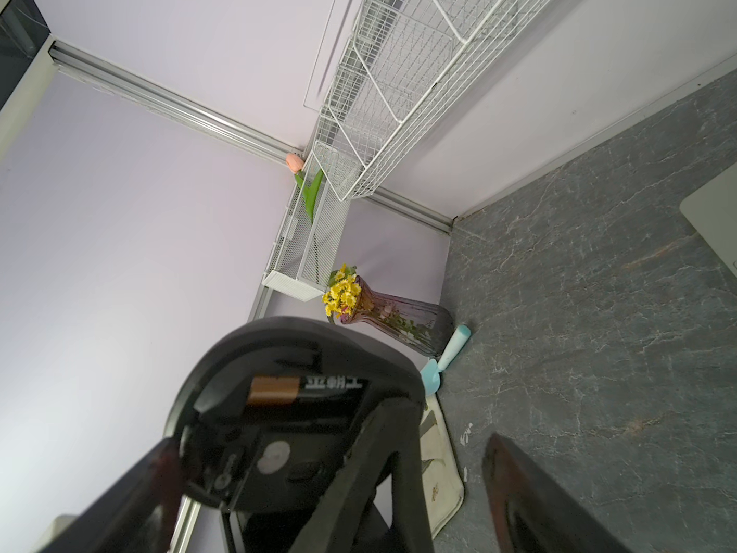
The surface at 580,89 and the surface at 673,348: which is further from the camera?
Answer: Measured from the camera, the farther of the surface at 580,89 and the surface at 673,348 is the surface at 580,89.
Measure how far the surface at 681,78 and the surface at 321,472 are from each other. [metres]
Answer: A straight line from the surface at 681,78 to the surface at 321,472 would be 0.599 m long.
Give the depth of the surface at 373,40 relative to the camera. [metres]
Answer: The z-distance from the camera to the surface at 373,40 is 0.480 m.
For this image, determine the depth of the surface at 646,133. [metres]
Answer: From where the picture was taken, the surface at 646,133 is about 0.483 m away.
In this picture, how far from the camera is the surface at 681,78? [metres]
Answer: The distance between the camera and the surface at 681,78 comes out to 0.464 m.
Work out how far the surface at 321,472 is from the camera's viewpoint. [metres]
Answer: The image puts the surface at 321,472 at a depth of 0.118 m.
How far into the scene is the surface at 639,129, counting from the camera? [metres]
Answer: The surface at 639,129 has a depth from the camera of 0.492 m.
